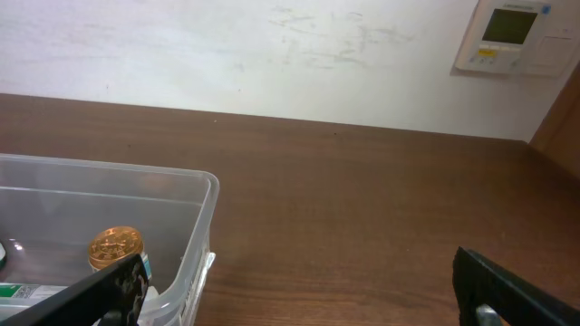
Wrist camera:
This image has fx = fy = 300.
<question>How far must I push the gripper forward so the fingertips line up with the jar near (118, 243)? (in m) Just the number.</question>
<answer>0.116</answer>
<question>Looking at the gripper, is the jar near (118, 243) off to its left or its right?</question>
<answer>left</answer>
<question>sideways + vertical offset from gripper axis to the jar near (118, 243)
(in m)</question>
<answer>0.138 to the left / 0.088 down</answer>
